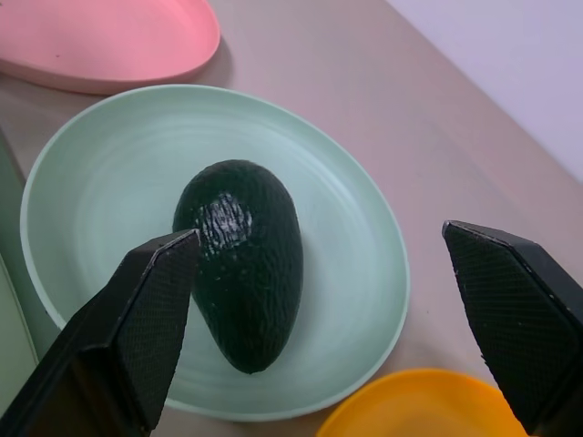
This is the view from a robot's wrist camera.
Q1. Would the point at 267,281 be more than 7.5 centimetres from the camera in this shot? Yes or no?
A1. Yes.

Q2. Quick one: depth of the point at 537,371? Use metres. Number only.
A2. 0.067

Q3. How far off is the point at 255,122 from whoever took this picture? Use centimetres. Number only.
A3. 24.6

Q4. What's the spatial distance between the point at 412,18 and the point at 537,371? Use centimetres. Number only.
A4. 59.4

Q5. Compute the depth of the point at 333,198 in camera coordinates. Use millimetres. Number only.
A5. 241

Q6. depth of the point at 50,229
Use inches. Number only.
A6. 5.7

